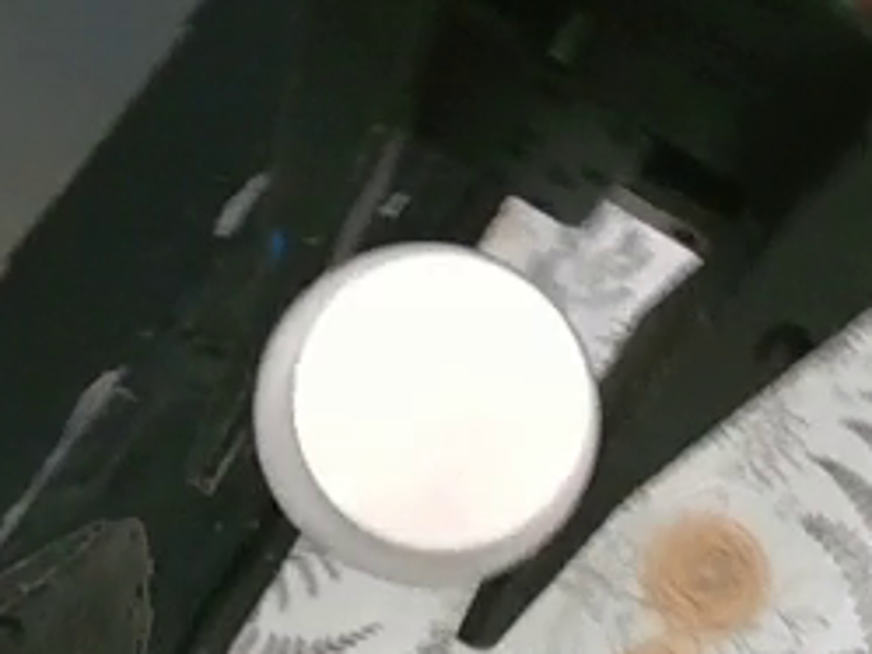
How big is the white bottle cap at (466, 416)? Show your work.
Physical size ≈ 4.4 cm
Endpoints: (257, 416), (597, 416)
Size in pixels = 597 − 257 = 340 px
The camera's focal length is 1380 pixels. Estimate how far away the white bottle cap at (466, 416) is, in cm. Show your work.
Depth = focal length × physical size / size in pixels = 1380 × 4.4 / 340 = 17.9 cm
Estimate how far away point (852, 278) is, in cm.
19.5
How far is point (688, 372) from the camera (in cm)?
21.0
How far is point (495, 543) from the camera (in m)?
0.177
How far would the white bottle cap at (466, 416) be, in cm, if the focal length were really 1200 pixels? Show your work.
Depth = focal length × physical size / size in pixels = 1200 × 4.4 / 340 = 15.5 cm
